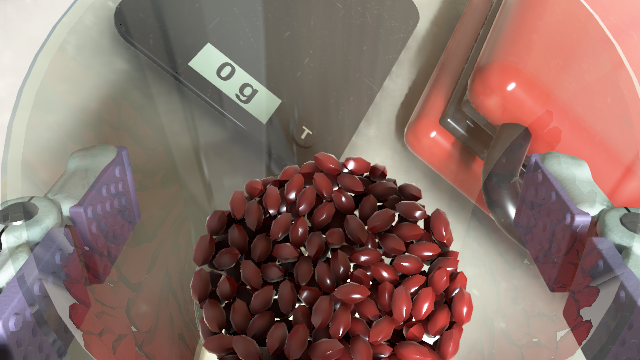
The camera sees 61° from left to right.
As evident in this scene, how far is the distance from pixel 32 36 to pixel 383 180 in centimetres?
23.2

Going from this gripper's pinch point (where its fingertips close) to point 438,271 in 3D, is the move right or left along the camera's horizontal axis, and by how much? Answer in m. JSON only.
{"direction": "right", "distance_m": 0.038}

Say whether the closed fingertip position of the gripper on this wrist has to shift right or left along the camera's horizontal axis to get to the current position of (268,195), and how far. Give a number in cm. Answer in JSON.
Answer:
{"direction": "left", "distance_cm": 2.1}

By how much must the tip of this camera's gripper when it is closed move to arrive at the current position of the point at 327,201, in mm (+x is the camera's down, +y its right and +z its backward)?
(6, 1, -72)

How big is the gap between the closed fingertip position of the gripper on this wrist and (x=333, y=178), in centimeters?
6.8

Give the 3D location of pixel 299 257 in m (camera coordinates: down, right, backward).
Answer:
(0.028, -0.007, -0.197)

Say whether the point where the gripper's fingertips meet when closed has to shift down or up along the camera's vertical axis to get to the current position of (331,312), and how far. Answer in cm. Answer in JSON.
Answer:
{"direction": "down", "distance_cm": 4.1}

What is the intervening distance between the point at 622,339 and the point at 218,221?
13.2cm

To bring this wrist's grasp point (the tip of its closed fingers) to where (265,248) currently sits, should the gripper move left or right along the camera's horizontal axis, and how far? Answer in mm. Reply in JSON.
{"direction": "left", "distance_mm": 21}

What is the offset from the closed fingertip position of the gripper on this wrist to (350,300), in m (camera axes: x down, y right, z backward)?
(0.037, 0.008, -0.038)

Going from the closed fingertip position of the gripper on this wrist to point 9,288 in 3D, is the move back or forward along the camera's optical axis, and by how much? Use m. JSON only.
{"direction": "back", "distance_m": 0.048}

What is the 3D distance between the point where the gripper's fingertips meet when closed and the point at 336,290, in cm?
5.3

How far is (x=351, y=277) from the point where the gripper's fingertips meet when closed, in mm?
54

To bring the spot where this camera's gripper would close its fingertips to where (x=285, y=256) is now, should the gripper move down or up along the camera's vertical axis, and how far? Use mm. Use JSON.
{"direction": "down", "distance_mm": 24}

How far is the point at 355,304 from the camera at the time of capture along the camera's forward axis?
185mm

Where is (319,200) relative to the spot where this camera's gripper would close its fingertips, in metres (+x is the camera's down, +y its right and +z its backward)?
(0.005, -0.002, -0.065)

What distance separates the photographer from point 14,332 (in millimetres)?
90

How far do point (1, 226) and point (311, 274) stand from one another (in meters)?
0.105

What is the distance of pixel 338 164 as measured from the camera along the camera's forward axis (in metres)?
0.205

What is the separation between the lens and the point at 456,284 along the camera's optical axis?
0.606 ft
